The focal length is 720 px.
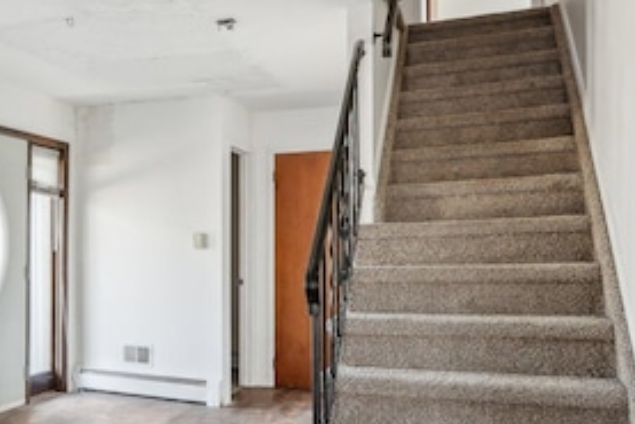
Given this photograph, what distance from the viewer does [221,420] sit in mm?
5071

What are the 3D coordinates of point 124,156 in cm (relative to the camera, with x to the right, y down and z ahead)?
(-164, -47, 592)

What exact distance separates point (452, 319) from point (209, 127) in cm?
341

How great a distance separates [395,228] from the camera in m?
3.48

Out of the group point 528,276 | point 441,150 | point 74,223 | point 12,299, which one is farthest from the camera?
point 74,223

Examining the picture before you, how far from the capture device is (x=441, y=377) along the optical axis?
267 centimetres

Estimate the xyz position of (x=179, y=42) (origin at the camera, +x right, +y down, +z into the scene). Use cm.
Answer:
(-84, -103, 431)

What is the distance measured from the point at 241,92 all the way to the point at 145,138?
89 centimetres

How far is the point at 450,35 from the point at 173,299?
2857 millimetres

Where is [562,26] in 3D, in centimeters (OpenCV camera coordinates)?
(144, -114, 496)

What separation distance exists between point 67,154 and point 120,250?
37.3 inches

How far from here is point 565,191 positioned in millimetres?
3668

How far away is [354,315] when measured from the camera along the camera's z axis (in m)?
3.05

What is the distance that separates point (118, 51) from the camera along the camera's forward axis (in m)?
4.40

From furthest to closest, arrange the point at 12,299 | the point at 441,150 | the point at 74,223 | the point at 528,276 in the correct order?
the point at 74,223 > the point at 12,299 > the point at 441,150 > the point at 528,276

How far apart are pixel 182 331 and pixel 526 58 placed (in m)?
3.12

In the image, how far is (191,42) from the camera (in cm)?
434

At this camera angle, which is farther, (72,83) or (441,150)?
(72,83)

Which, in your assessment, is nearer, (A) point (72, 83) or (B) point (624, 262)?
(B) point (624, 262)

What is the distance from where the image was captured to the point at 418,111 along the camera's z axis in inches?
184

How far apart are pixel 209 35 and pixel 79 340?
303 centimetres

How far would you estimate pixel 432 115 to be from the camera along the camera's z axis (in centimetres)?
458

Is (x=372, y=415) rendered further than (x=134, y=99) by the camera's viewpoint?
No
